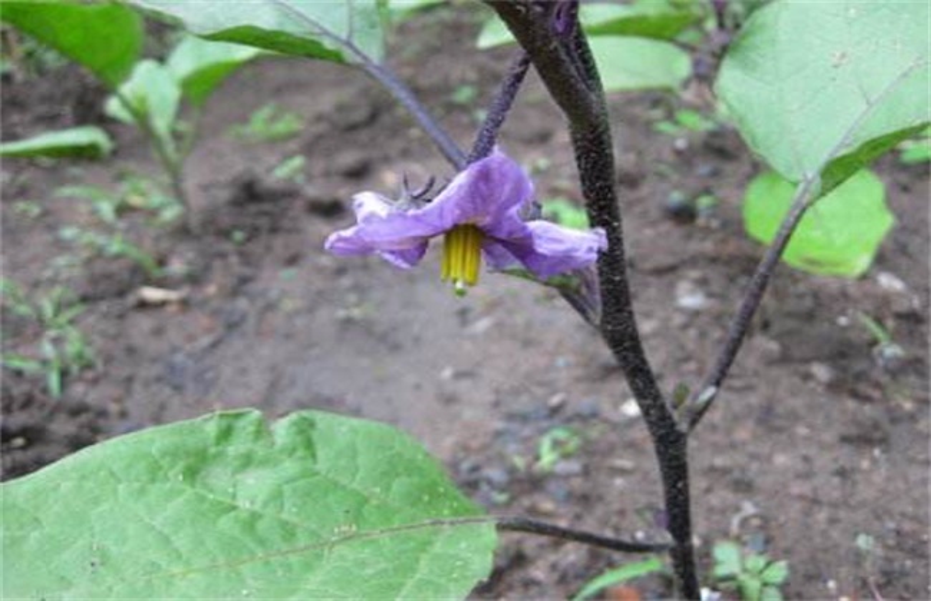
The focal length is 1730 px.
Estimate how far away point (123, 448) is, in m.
0.329
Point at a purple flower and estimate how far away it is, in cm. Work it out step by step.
Pixel: (469, 226)
Edges: (331, 235), (603, 232)
Size in the image = sqrt((603 - 331)^2 + (235 - 232)^2) = 272 px
Actual size: about 4.6 cm
Distance = focal length * actual size / size in the image = 1730 * 4.6 / 272 = 29.3 cm
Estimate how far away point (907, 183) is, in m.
0.545
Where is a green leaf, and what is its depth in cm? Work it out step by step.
Pixel: (822, 223)
Edges: (744, 211), (887, 232)
Size in the image = sqrt((887 - 744)^2 + (232 - 211)^2) = 145 px
Actual size: about 3.8 cm
Distance = focal length * actual size / size in the image = 1730 * 3.8 / 145 = 45.3 cm
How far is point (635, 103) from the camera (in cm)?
63.7
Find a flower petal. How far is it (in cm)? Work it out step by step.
Pixel: (480, 193)
Edges: (411, 216), (526, 175)
Size in the image = sqrt((526 - 411)^2 + (216 - 175)^2) = 122 px
Actual size: about 2.0 cm
Distance = focal length * actual size / size in the image = 1730 * 2.0 / 122 = 28.4 cm
